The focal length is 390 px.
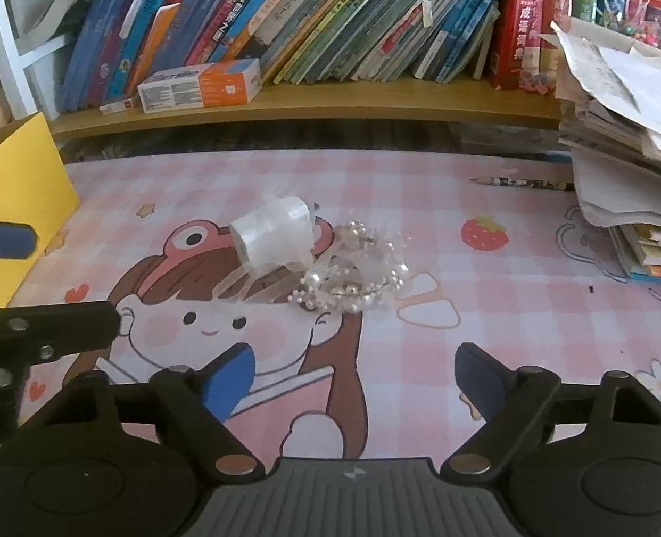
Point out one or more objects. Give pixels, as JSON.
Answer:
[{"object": "yellow container", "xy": [3, 214]}]

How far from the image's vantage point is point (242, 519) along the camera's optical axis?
0.04m

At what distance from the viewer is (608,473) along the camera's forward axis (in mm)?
45

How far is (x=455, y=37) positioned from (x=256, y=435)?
1.415ft

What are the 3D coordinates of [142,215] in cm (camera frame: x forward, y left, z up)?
(34.9, 18.1, 4.9)

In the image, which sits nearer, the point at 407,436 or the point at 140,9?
the point at 407,436

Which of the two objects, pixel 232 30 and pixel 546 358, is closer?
pixel 546 358

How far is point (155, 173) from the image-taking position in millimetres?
401

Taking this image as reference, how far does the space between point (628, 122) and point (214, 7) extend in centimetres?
43.2

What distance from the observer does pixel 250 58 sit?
430 mm

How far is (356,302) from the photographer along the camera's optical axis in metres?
0.25

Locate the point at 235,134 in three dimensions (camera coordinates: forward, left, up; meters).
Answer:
(0.517, 0.132, 0.183)

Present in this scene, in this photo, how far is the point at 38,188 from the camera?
0.31 meters

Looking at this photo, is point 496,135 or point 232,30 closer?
point 232,30

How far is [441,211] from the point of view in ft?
1.03

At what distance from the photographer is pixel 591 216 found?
0.24 meters

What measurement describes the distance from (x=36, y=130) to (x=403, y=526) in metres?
0.43

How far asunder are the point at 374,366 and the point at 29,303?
30.1 cm
